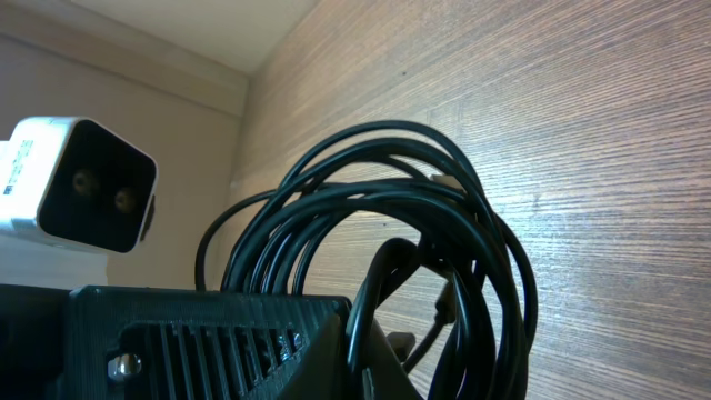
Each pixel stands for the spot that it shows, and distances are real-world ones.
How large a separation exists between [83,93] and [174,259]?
373 mm

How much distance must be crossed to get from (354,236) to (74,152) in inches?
11.33

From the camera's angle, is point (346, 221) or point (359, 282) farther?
point (346, 221)

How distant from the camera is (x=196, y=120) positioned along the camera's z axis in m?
0.81

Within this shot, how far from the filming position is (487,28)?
291 mm

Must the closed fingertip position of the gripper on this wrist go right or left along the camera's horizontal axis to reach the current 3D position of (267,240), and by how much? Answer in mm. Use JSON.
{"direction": "left", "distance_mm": 28}

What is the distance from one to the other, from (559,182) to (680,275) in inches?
2.94

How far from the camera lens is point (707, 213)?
0.533 ft

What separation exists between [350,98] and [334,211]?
356 millimetres

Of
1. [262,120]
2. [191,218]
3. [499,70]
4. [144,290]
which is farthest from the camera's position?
[191,218]

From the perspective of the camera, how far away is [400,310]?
1.013 feet

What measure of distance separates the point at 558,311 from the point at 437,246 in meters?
0.14

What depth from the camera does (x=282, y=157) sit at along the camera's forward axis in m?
0.60

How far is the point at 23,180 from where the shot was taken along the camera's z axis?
11.3cm

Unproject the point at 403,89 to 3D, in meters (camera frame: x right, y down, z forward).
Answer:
(0.053, -0.111, 0.365)

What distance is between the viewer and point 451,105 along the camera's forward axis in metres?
0.31

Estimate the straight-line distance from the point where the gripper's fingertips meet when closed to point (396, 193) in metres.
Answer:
0.04

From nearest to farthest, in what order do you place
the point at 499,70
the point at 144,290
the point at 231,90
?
the point at 144,290, the point at 499,70, the point at 231,90

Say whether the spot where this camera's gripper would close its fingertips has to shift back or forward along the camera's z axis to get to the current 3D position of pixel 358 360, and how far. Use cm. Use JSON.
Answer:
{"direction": "back", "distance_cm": 2.6}

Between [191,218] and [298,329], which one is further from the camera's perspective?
[191,218]

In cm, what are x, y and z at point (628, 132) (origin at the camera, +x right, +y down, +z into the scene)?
(15.1, -3.6, 19.5)

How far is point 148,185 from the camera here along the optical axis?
0.489 feet

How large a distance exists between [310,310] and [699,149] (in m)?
0.20

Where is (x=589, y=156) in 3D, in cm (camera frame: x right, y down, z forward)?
(13.9, -2.5, 20.9)

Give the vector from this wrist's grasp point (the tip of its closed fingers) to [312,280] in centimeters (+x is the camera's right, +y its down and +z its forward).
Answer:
(-4.7, 6.4, 34.5)

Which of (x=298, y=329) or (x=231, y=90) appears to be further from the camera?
(x=231, y=90)

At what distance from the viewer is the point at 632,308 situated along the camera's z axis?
0.583 ft
